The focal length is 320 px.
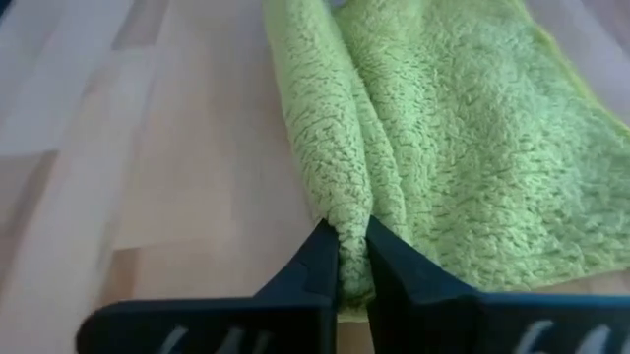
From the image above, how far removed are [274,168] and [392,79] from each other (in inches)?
2.59

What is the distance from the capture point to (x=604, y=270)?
0.10m

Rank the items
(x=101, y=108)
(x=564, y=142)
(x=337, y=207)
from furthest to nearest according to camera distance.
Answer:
(x=101, y=108) → (x=564, y=142) → (x=337, y=207)

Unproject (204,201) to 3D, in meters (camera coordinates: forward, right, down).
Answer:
(0.135, -0.048, 0.010)

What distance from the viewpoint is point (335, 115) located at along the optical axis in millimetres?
109

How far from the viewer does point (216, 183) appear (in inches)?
5.47

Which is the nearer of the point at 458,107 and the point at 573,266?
the point at 573,266

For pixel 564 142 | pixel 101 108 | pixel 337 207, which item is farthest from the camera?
pixel 101 108

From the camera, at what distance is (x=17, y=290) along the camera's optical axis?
0.13 m

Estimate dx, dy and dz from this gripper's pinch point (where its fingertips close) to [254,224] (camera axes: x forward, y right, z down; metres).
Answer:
(0.020, -0.036, 0.000)

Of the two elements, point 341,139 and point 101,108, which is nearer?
point 341,139

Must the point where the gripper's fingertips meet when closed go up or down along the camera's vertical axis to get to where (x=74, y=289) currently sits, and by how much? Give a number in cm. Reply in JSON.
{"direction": "down", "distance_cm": 2.6}

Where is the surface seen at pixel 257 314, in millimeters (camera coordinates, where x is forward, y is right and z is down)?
(35, -6, 15)

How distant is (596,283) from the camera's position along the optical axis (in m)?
0.10

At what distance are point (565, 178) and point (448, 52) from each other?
7.6cm

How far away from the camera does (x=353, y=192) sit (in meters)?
0.10

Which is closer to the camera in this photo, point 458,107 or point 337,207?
point 337,207

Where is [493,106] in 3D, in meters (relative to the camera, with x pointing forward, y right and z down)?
(0.133, 0.074, -0.030)

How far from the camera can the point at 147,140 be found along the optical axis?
0.15 m

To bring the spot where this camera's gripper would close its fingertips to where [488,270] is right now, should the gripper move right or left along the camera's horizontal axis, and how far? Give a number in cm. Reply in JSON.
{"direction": "right", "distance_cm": 4.7}

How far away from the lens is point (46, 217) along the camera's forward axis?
0.466 ft

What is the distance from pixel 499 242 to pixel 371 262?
56 mm

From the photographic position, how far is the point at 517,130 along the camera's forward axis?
12.6 cm

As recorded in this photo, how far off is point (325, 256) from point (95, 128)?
0.490ft

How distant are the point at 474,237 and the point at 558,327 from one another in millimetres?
81

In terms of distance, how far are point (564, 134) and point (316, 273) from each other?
0.12 m

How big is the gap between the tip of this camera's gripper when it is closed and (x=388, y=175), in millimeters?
26
